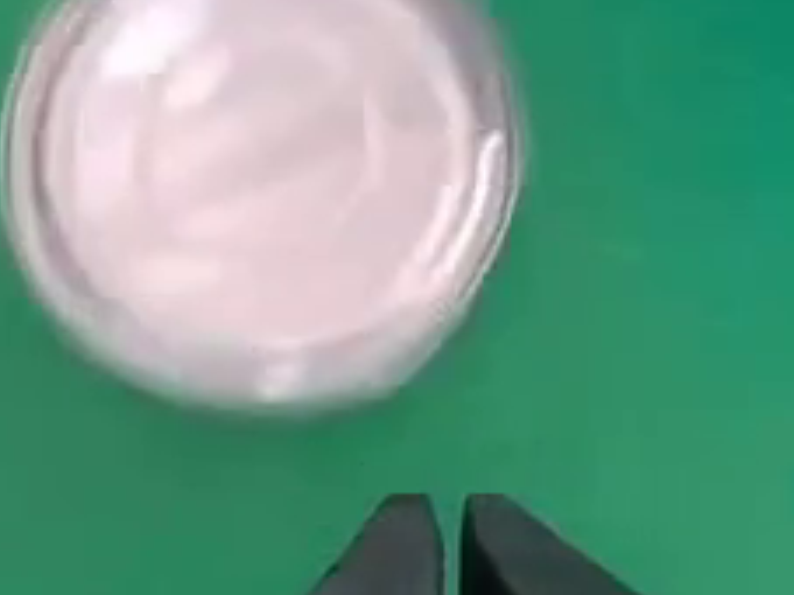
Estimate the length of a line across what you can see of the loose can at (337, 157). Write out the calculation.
Real size ≈ 10.2 cm
Opposite edges: (1, 157), (522, 157)
Size in pixels = 522 - 1 = 521 px
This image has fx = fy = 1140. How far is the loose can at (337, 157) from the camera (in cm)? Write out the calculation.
Distance = focal length * real size / size in pixels = 1140 * 10.2 / 521 = 22.3 cm
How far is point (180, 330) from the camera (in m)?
0.22
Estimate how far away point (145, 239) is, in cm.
21.7
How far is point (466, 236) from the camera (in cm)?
21.6
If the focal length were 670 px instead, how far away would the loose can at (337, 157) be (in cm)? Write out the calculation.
Distance = focal length * real size / size in pixels = 670 * 10.2 / 521 = 13.1 cm
